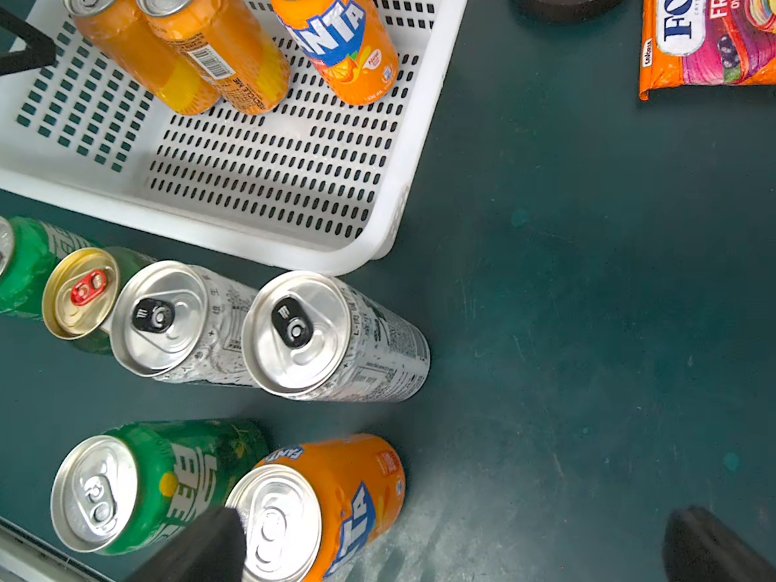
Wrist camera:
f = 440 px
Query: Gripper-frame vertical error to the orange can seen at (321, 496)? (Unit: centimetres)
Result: 9.5 down
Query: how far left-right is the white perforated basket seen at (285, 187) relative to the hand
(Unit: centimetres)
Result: 14.6 to the left
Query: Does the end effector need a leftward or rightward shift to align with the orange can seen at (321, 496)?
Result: left
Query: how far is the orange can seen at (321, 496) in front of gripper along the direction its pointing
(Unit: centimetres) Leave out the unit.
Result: 8.7
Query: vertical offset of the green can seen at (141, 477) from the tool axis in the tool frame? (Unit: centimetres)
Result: 10.4 down
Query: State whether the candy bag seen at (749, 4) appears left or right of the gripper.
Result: right
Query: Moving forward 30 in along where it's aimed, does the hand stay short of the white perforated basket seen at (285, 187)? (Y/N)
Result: N.
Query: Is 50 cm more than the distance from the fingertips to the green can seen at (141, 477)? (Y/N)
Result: Y.
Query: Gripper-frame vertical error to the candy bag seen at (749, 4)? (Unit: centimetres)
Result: 11.6 up
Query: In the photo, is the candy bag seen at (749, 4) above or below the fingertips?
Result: Above.
